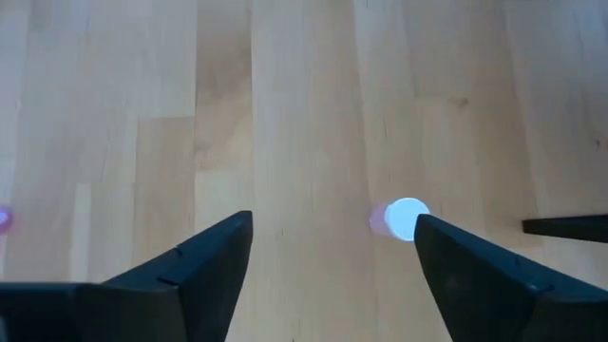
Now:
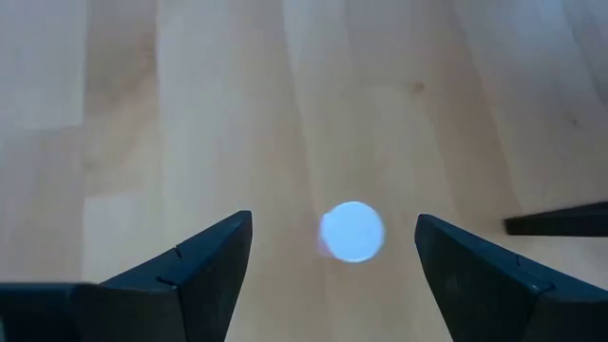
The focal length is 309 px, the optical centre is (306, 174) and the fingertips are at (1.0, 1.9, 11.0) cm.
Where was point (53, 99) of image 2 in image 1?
[172, 91]
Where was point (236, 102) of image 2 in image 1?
[313, 102]
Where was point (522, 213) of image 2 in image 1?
[539, 216]
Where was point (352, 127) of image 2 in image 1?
[405, 133]
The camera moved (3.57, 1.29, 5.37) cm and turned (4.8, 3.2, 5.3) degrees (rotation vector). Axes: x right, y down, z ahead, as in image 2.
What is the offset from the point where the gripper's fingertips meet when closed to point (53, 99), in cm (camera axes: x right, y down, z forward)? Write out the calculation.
In image 1: (172, 91)
Lens distortion: small
Without the rotation = (172, 91) rotated by (-4.8, -3.2, -5.3) degrees = (147, 130)
Disparity in x = 147 − 53 = 94 px
Pixels from centre = 147 − 306 = -159 px
Depth = (focal length × move right − pixels from centre × move ahead) ÷ disparity = (309 × 3.57 − (-159) × 5.37) ÷ 94 = (1103.13 − (-853.83)) ÷ 94 = 1956.96 ÷ 94 = 20.8 cm
Right of the camera ≈ -17.3 cm
Down from the camera ≈ -5.1 cm
From the fingertips = (right, down, depth) − fingertips = (-17.3, -5.1, 20.8) − (1.0, 1.9, 11.0) = (-18.3, -7.0, 9.8) cm
Between the fingers? no
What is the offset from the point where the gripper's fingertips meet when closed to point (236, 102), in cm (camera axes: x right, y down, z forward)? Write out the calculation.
In image 1: (313, 102)
Lens distortion: small
Without the rotation = (313, 102) rotated by (-4.8, -3.2, -5.3) degrees = (290, 129)
Disparity in x = 290 − 236 = 54 px
Pixels from centre = 290 − 306 = -16 px
Depth = (focal length × move right − pixels from centre × move ahead) ÷ disparity = (309 × 3.57 − (-16) × 5.37) ÷ 54 = (1103.13 − (-85.92)) ÷ 54 = 1189.05 ÷ 54 = 22.0 cm
Right of the camera = (x − centre x) × depth ÷ focal length = (236 − 306) × 22.0 ÷ 309 = -5.0 cm
Down from the camera = (y − centre y) × depth ÷ focal length = (102 − 174) × 22.0 ÷ 309 = -5.1 cm
From the fingertips = (right, down, depth) − fingertips = (-5.0, -5.1, 22.0) − (1.0, 1.9, 11.0) = (-6.0, -7.0, 11.0) cm
Between the fingers? no
